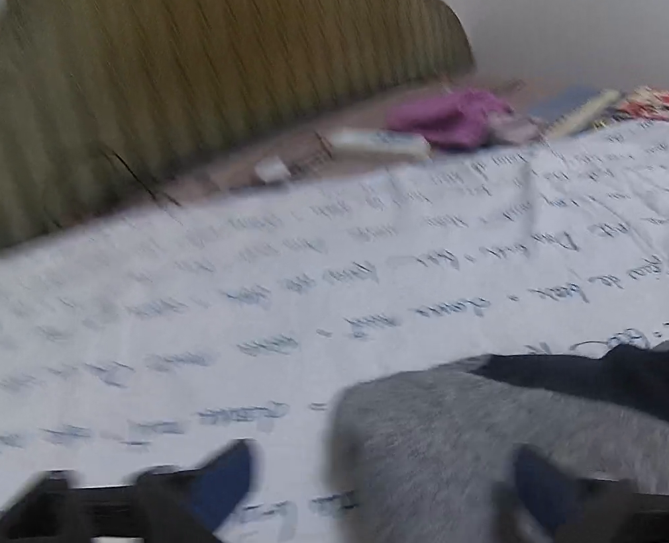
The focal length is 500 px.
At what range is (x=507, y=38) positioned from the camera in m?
1.822

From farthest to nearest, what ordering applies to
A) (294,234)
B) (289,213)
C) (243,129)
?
(243,129), (289,213), (294,234)

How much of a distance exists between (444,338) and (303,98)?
109.1cm

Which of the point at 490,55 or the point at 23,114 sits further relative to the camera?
the point at 490,55

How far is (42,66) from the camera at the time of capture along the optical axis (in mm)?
723

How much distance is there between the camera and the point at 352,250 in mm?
411

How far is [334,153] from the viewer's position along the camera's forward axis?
843 mm

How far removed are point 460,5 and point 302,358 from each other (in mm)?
2001

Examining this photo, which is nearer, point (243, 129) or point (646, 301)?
point (646, 301)

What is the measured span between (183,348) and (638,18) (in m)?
1.957

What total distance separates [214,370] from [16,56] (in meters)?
0.770

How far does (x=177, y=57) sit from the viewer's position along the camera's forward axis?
938 millimetres

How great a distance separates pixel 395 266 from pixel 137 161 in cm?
73.7

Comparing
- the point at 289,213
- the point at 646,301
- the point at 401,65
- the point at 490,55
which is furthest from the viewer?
the point at 490,55

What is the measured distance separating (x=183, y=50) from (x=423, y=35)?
0.991 meters

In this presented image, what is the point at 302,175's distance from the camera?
783 mm

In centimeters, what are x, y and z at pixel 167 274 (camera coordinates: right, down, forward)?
(-15.3, 0.0, 43.4)

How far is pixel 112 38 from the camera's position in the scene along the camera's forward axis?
81.6cm

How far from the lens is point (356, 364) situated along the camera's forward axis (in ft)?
0.931

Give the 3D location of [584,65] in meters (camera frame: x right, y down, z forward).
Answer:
(0.957, -0.857, 1.664)

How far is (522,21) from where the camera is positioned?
5.732ft

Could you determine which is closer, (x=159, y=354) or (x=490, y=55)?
(x=159, y=354)

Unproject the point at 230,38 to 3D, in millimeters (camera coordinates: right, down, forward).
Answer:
(-246, -539, 1031)
